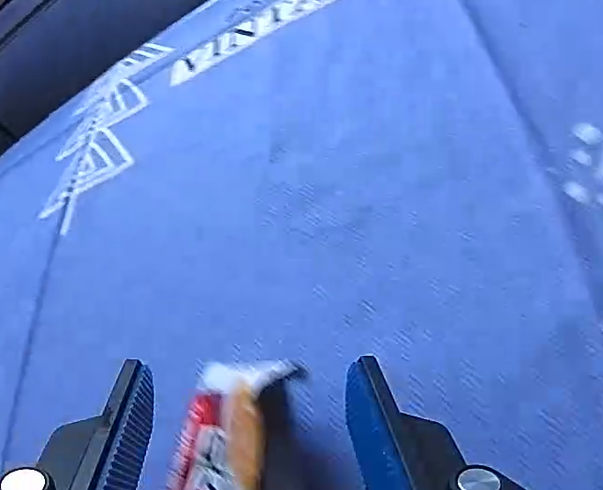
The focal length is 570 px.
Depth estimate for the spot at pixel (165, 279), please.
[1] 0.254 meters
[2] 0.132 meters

[1] 0.254 meters

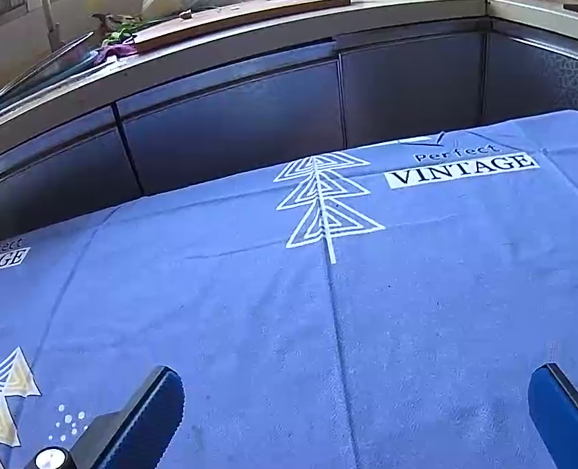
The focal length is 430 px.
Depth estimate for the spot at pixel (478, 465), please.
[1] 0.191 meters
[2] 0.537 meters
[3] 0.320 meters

[1] 0.191 meters

